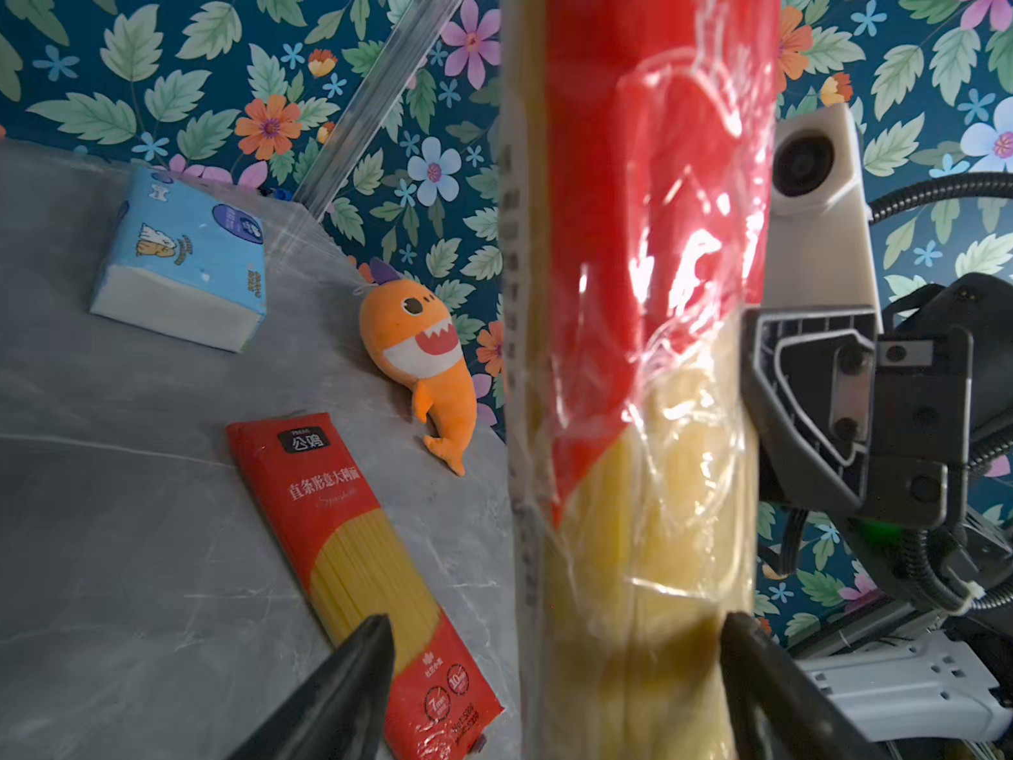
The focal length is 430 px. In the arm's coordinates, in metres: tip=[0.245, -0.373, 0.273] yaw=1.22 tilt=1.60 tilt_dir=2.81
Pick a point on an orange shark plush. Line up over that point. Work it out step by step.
Orange shark plush: at (422, 362)
Spot straight below the gripper: (557, 642)
Offset right in the picture ≈ -0.046 m
Offset up in the picture ≈ 0.410 m
Picture right, in the arm's axes = (cos(yaw), sin(yaw)) = (cos(1.22), sin(1.22)) = (0.344, 0.939)
Picture up, in the arm's axes = (-sin(yaw), cos(yaw)) = (-0.939, 0.344)
Move = offset right × picture right + offset up × picture up = -0.046 × (0.344, 0.939) + 0.410 × (-0.939, 0.344) = (-0.401, 0.098) m
Target = tip + move = (0.245, -0.373) + (-0.401, 0.098) = (-0.156, -0.275) m
Length of the move = √((-0.401)² + 0.098²) = 0.413 m
Already lined up (within 0.02 m)? 0.413 ≥ 0.02, so no
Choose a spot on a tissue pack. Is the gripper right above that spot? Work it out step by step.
Tissue pack: at (182, 262)
Spot straight below the gripper: (557, 642)
Offset right in the picture ≈ -0.233 m
Offset up in the picture ≈ 0.288 m
Picture right, in the arm's axes = (cos(yaw), sin(yaw)) = (cos(1.22), sin(1.22)) = (0.344, 0.939)
Picture up, in the arm's axes = (-sin(yaw), cos(yaw)) = (-0.939, 0.344)
Move = offset right × picture right + offset up × picture up = -0.233 × (0.344, 0.939) + 0.288 × (-0.939, 0.344) = (-0.351, -0.120) m
Target = tip + move = (0.245, -0.373) + (-0.351, -0.120) = (-0.106, -0.493) m
Length of the move = √((-0.351)² + (-0.120)²) = 0.371 m
Lined up (within 0.02 m)? 0.371 ≥ 0.02, so no
